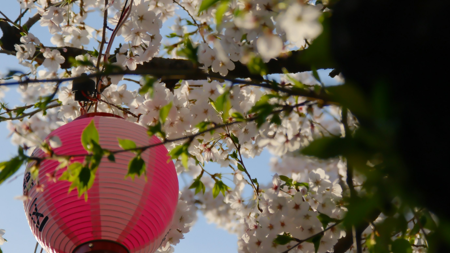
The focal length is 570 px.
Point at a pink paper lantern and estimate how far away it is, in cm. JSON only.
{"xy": [108, 203], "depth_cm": 82.5}
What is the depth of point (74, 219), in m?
0.820
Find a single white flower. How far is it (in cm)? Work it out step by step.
Location: (300, 22)
Opposite edges: (277, 21), (322, 25)
Apparent size = √((322 - 277)² + (25 - 21)²) = 45 px
Real size ≈ 3.9 cm
Distance = focal length · real size / apparent size = 570 · 3.9 / 45 = 49.4 cm
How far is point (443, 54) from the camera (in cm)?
42.0
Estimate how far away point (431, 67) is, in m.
0.427
